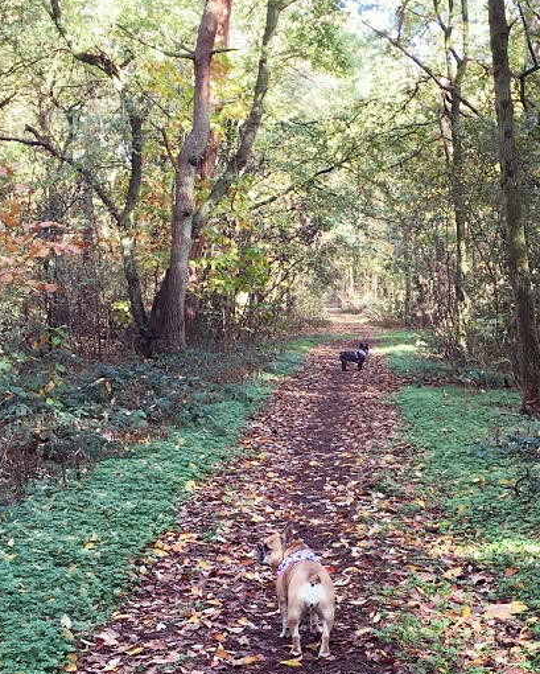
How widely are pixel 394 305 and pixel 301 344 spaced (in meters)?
12.5

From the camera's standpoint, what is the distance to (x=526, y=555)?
22.2 ft

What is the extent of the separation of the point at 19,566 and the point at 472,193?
13.4 meters

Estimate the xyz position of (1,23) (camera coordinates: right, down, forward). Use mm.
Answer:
(-5647, -6559, 18006)

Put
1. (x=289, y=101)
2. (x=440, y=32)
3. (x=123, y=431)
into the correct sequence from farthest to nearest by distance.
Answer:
(x=289, y=101) > (x=440, y=32) > (x=123, y=431)

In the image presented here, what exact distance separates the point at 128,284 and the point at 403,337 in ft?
49.2

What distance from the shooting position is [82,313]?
18.4 metres

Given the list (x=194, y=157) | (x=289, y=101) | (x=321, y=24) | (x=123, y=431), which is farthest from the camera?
(x=289, y=101)

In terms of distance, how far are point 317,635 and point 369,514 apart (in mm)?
2978

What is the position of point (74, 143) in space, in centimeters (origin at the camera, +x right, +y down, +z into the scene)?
(-402, -393, 1717)

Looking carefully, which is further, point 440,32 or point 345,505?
point 440,32

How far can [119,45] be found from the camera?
1672 centimetres

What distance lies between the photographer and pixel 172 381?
14.0 meters

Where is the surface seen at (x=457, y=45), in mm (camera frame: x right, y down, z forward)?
(5046, -7692, 21801)

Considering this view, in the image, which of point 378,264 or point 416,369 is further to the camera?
point 378,264

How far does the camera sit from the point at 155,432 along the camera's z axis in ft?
38.1

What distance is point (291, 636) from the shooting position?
234 inches

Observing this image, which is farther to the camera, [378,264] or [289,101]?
[378,264]

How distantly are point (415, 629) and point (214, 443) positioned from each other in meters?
6.57

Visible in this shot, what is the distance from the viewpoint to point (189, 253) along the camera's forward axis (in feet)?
55.5

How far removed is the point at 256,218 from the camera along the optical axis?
24.1 m

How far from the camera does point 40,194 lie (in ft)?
62.2

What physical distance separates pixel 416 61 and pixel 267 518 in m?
15.5
